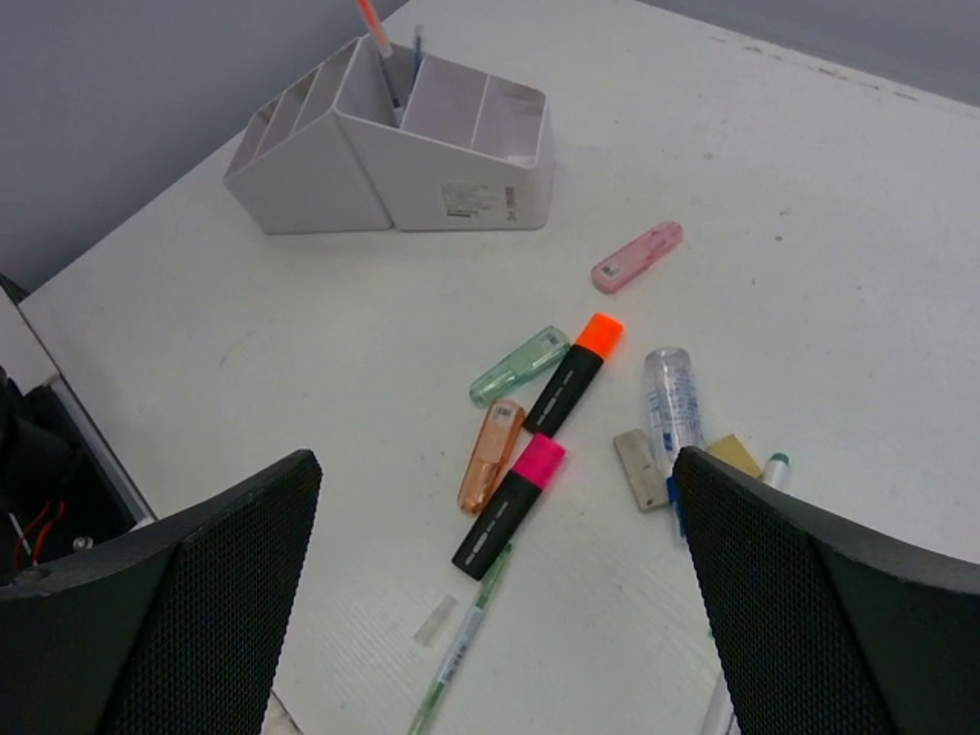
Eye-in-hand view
Operator: Hey, is the white compartmented container at (446, 192) within 20 cm of your fingertips right now? Yes or no?
Robot: no
